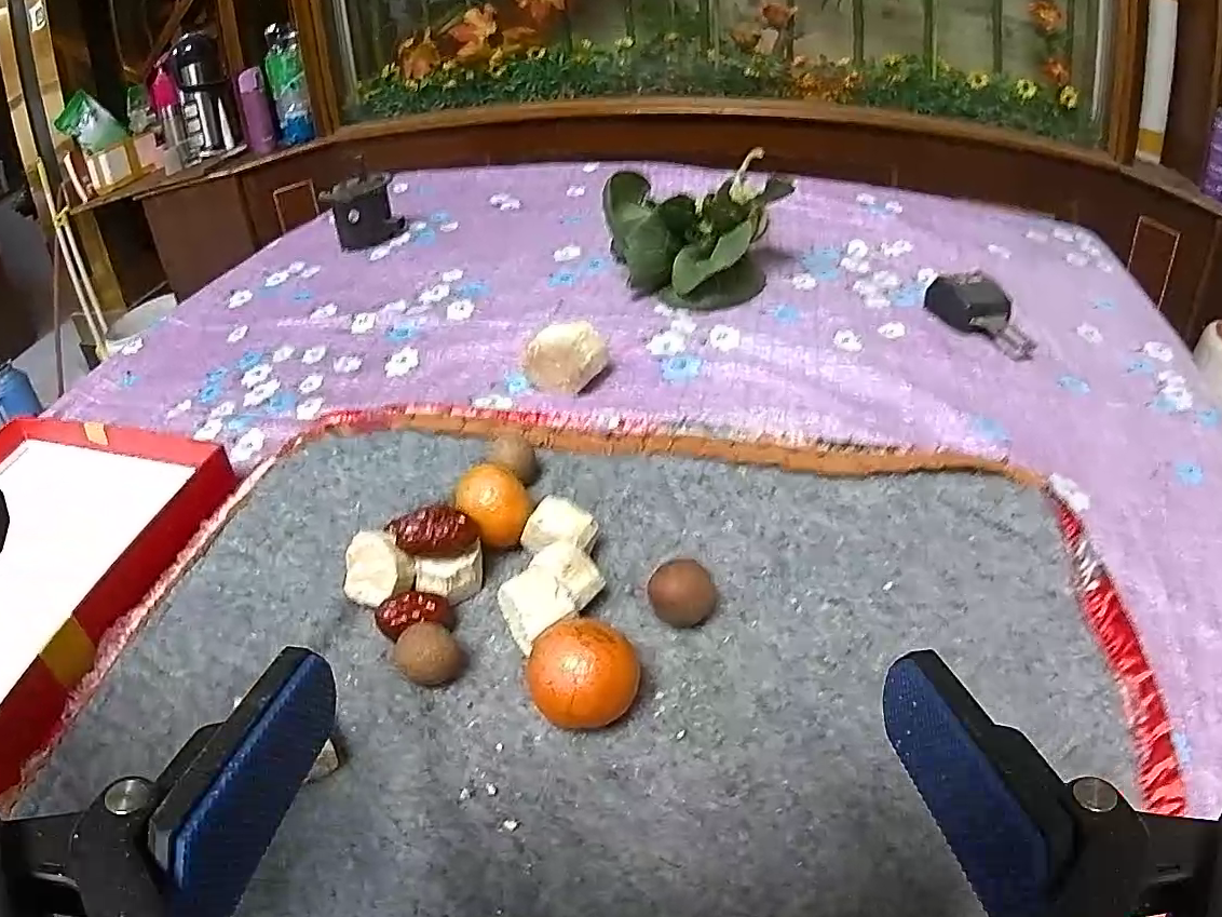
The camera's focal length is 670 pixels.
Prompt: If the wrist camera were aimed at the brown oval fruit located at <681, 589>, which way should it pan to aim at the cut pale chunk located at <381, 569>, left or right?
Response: Left

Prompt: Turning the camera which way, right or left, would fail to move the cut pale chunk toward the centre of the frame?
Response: Right

